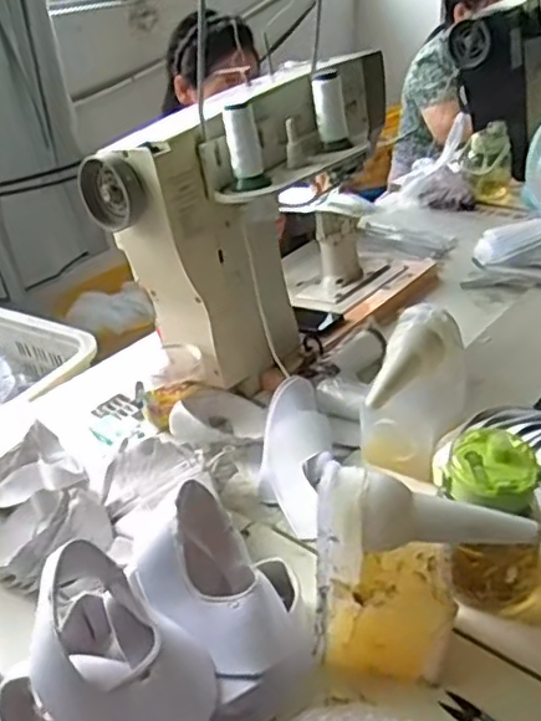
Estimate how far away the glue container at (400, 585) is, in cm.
66.4
